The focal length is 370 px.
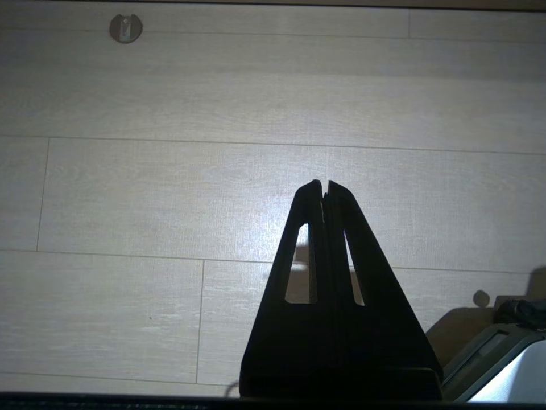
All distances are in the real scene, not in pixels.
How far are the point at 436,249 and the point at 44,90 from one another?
2.394ft

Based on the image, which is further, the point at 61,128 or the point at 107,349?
the point at 61,128

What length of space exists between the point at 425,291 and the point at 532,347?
0.248 meters

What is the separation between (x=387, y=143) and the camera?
61.2 centimetres

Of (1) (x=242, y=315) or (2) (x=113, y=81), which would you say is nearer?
(1) (x=242, y=315)

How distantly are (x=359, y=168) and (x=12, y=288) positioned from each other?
2.024ft

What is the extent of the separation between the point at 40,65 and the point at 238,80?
1.171 ft

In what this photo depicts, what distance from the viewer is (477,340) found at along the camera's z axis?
404mm

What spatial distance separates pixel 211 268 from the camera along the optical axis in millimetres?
609

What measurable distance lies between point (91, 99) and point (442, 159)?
613mm

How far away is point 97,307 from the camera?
0.617 meters

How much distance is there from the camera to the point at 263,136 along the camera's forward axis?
62.9 centimetres

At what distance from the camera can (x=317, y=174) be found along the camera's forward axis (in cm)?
61.6

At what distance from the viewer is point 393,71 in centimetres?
62.5

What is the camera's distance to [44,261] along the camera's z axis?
0.635 meters

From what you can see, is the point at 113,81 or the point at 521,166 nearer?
the point at 521,166

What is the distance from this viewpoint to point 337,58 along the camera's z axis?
63.4 centimetres

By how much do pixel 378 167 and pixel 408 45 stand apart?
222 mm

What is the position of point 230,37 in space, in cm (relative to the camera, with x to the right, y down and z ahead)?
(-7.4, -29.4, 65.3)

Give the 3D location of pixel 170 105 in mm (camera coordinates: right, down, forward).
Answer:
(-176, -172, 648)

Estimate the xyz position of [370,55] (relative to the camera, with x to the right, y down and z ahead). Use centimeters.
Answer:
(16.9, -25.8, 63.1)
